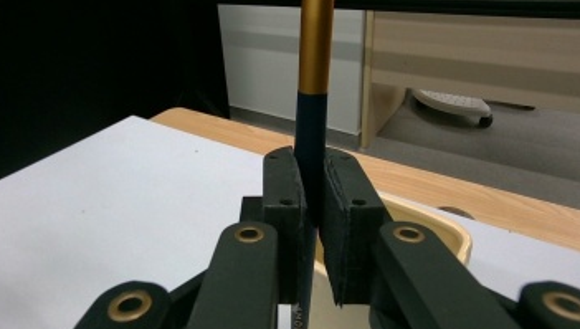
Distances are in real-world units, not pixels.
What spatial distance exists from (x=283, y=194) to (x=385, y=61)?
1488 mm

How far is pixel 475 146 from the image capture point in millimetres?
1664

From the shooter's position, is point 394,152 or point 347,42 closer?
point 347,42

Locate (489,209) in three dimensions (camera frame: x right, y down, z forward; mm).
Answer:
(229, 51, 421)

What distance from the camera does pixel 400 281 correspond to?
61 mm

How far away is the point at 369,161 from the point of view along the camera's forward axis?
510mm

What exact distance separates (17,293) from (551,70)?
144.8cm

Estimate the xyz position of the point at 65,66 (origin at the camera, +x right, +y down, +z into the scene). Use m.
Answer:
(-0.773, -0.336, 1.189)

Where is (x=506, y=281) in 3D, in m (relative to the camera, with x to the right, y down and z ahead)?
(0.185, 0.100, 0.315)

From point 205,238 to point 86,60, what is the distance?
1.17 metres

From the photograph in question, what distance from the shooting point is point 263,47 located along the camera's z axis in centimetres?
165.1

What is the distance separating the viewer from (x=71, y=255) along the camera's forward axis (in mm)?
365

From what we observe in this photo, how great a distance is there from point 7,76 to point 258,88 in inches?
40.37

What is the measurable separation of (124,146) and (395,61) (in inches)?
46.23

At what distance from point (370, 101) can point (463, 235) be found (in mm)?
1441

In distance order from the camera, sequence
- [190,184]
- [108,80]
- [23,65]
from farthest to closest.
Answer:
[108,80], [23,65], [190,184]

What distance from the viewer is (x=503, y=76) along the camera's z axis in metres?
1.26

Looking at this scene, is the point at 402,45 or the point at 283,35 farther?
the point at 283,35

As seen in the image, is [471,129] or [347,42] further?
[471,129]

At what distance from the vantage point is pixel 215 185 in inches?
17.91

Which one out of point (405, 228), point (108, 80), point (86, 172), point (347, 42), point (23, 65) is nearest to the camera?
point (405, 228)

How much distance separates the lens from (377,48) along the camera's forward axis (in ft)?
4.73

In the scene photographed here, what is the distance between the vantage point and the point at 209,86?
1.72m
